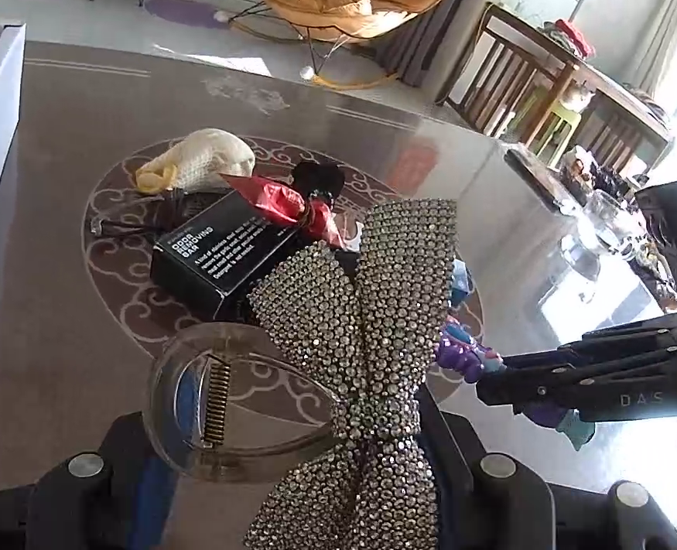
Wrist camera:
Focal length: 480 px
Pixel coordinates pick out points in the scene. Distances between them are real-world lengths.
| measured distance point (182, 537) to point (431, 40) | 277.9 cm |
| depth to point (511, 113) | 232.9 cm |
| depth at point (80, 101) | 41.5 cm |
| distance between point (210, 260) and point (240, 516) | 15.6 cm |
| est. distance point (90, 360) to point (511, 113) | 251.5 cm |
| distance from camera to point (240, 516) | 22.2 cm |
| point (210, 260) camera distance | 29.3 cm |
| point (90, 360) depth | 24.4 cm |
